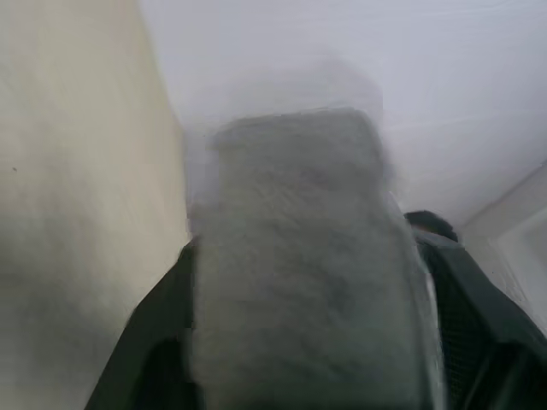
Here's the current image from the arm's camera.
Between the spot at [349, 45] and the spot at [474, 278], how far is it?
A: 1419mm
B: 863mm
B

Straight-line distance, the spot at [381, 279] to the spot at [449, 254]?
A: 7mm
B: 12mm
C: 23mm
C

how far away is the spot at [349, 45] from the camera in this shot
A: 374mm
B: 553mm
C: 1206mm
D: 817mm
D

Quick one: depth of the spot at [449, 254]?
A: 73mm
B: 346mm
C: 159mm
D: 34mm
A

In this picture, how far from the camera is the spot at [231, 178]?
A: 147mm
B: 71mm
B

Estimate the distance that separates the spot at [455, 302] and the spot at [231, 178].
A: 28mm
B: 15mm
C: 51mm
C

How far is the spot at [474, 278] from where the picture was taken?
A: 399mm
B: 123mm
C: 68mm
D: 221mm
C

